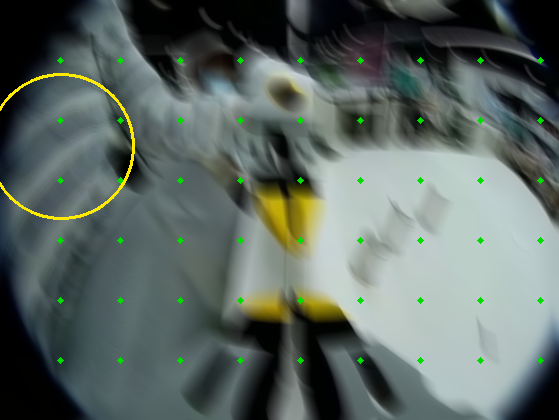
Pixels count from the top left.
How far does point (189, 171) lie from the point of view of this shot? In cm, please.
25.7 centimeters

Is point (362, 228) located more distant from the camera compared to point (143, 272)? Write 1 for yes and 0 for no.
1

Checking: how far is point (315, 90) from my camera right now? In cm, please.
14.4 centimeters

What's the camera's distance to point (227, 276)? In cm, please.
25.5 centimeters

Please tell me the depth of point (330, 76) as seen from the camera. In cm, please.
235.9 centimeters

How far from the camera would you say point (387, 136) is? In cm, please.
175.4 centimeters

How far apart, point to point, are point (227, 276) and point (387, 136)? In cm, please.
215.7 centimeters

